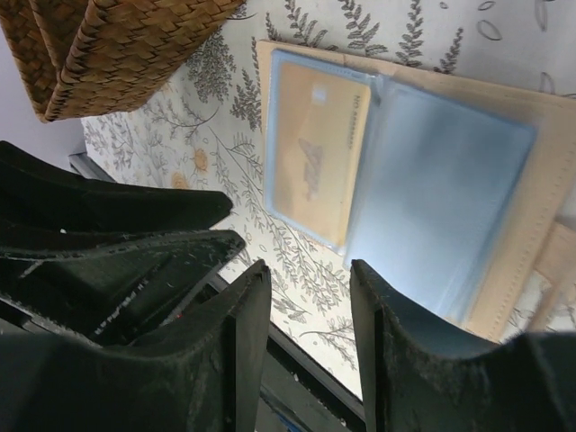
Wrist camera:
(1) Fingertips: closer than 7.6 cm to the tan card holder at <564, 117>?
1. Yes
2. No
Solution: 2
